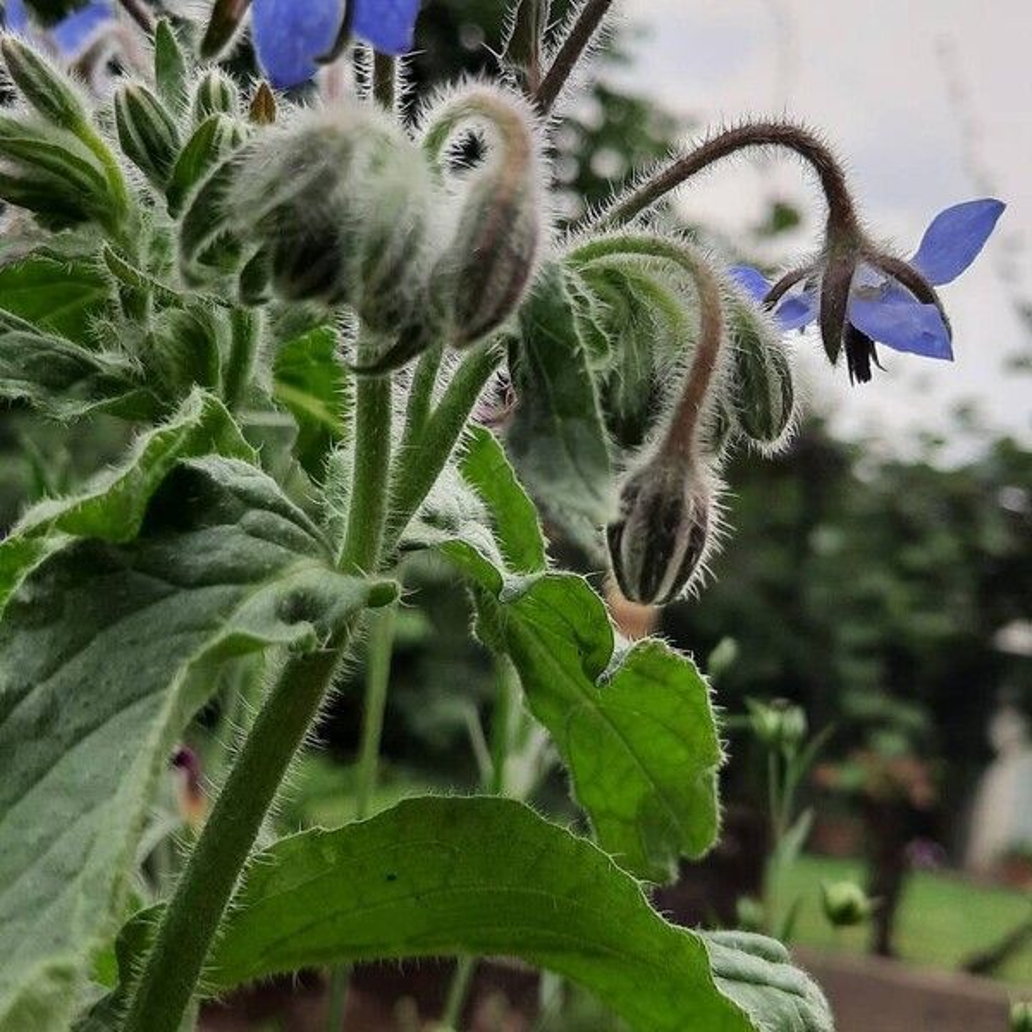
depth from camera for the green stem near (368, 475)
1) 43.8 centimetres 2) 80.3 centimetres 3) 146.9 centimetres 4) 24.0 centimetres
4
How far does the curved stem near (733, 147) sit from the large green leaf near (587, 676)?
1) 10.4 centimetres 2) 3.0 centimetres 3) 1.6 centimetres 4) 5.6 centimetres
4
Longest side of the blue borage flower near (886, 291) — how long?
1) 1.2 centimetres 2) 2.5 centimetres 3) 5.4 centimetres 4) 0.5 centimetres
2
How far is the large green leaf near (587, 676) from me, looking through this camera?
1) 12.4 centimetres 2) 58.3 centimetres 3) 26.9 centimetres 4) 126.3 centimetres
3
